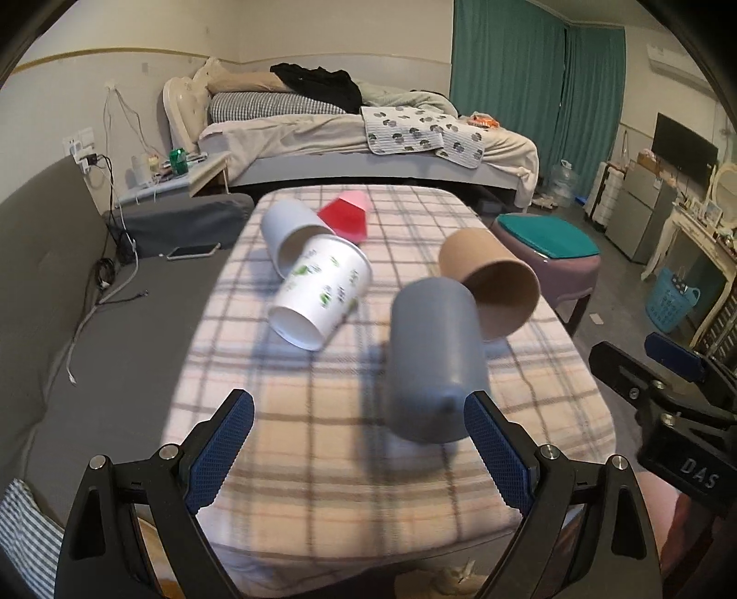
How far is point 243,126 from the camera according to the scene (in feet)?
3.761

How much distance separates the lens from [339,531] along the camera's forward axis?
136 mm

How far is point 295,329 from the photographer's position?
22.1 centimetres

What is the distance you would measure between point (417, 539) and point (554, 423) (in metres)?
0.146

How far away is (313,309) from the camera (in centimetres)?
20.7

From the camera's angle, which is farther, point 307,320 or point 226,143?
point 226,143

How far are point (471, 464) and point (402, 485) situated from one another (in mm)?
52

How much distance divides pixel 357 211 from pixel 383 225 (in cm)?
9.6

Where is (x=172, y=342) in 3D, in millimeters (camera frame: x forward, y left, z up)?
(486, 376, -54)

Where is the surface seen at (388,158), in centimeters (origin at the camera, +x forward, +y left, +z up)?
(130.3, -15.6, 81.1)

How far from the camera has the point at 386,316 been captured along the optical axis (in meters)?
0.273

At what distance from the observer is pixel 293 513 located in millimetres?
143

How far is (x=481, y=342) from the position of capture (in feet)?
0.560

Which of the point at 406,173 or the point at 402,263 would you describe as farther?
the point at 406,173

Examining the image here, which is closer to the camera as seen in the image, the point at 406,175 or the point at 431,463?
the point at 431,463

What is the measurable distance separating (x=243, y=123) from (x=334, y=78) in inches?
24.05

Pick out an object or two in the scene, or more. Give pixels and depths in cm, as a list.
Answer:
- brown paper cup (493, 286): 27.7 cm
- white printed cup (323, 295): 21.4 cm
- pale cup (290, 231): 26.0 cm
- grey cup (433, 360): 15.3 cm

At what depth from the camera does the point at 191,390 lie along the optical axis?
0.665ft
